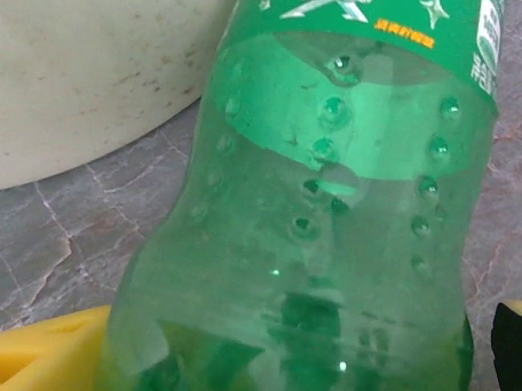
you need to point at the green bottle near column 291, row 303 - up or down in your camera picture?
Up.
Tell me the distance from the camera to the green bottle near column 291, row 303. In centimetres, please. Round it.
6 cm.
